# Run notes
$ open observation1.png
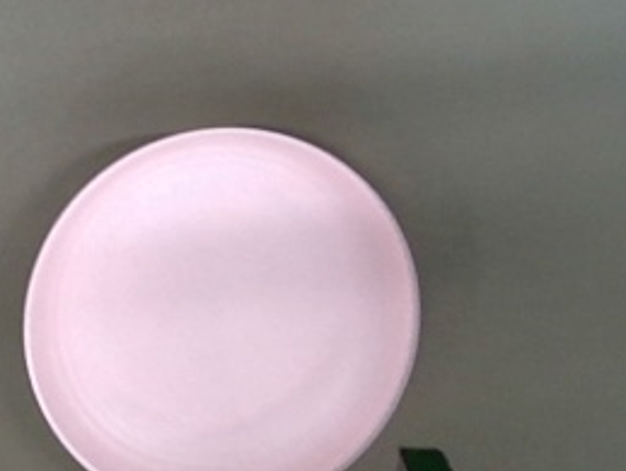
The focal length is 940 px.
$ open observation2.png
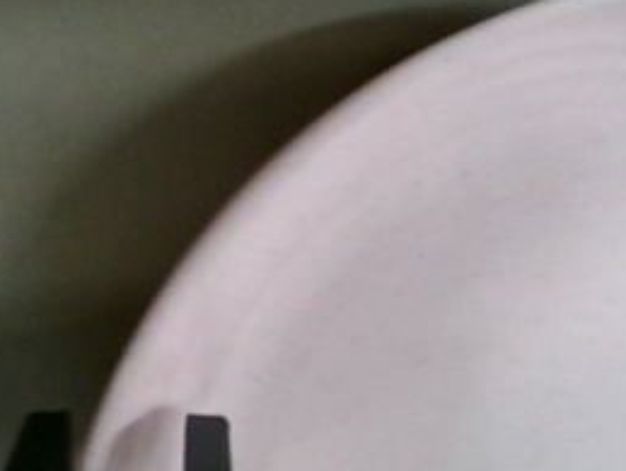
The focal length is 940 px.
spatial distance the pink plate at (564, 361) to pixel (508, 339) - 1.3 cm
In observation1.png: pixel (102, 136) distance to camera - 45.7 cm
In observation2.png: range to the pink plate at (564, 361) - 18.4 cm
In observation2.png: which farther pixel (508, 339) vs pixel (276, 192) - pixel (508, 339)
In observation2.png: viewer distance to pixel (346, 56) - 16.3 cm
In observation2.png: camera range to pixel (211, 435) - 15.3 cm
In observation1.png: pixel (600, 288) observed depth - 54.5 cm
